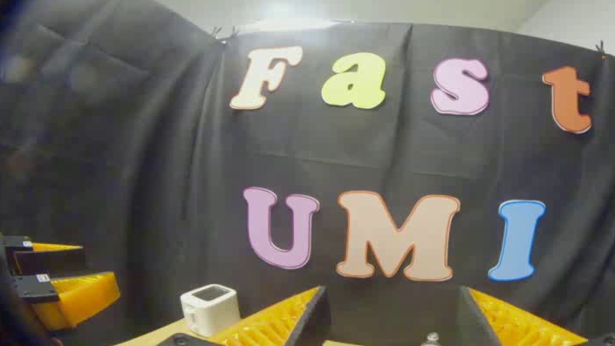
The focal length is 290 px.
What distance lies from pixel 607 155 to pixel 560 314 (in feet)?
2.25

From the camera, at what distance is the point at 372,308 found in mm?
808

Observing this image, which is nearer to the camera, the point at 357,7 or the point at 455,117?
the point at 455,117

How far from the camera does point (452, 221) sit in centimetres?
73.7

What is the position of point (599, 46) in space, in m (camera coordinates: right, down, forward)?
(1.194, -0.672, 0.583)

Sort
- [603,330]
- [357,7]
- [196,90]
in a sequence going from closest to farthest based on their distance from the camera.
[603,330]
[196,90]
[357,7]

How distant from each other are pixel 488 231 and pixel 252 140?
0.85 m

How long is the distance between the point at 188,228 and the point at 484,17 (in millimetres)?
2594

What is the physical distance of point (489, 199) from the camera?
2.295 feet

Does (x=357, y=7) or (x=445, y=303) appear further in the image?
(x=357, y=7)

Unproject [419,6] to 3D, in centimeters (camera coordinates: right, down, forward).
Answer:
(78.3, -157.3, 179.2)

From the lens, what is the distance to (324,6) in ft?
6.79

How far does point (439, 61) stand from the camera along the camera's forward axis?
2.646 ft

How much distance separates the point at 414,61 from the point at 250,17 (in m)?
2.25

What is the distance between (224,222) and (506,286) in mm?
978

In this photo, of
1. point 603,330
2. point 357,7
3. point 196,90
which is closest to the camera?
point 603,330

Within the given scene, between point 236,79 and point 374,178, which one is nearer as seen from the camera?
point 374,178

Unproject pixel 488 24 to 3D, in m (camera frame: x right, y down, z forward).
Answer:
(1.427, -1.497, 1.715)

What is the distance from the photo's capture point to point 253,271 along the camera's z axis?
0.96 metres

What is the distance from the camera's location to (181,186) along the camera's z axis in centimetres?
99.0

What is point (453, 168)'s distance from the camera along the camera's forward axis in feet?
2.46

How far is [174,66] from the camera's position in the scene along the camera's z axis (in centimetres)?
96.9

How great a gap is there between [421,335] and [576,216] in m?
0.70
